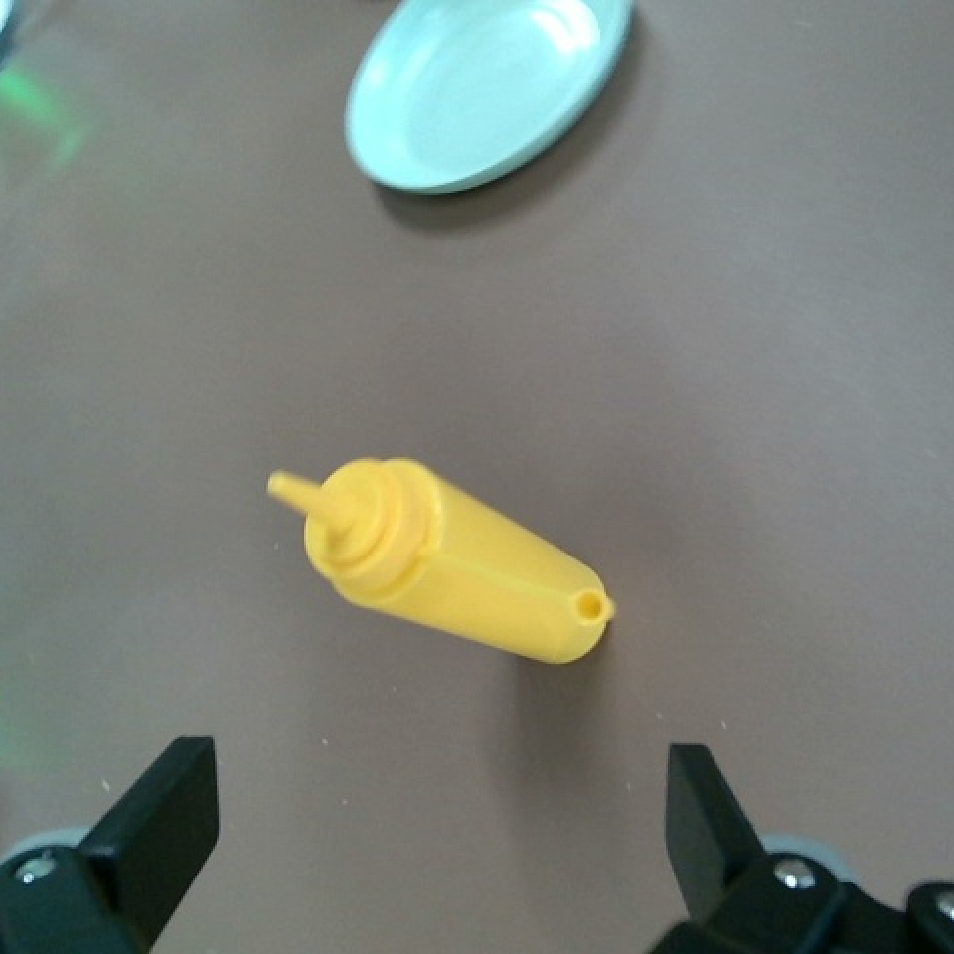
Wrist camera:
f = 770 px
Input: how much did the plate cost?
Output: can't tell from the photo
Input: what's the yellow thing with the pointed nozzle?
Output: a squeeze bottle
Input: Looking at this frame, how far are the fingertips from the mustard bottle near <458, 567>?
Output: From the fingertips, the distance to the mustard bottle near <458, 567> comes to 7.9 cm.
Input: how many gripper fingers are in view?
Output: two
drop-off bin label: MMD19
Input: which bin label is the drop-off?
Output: MMD19
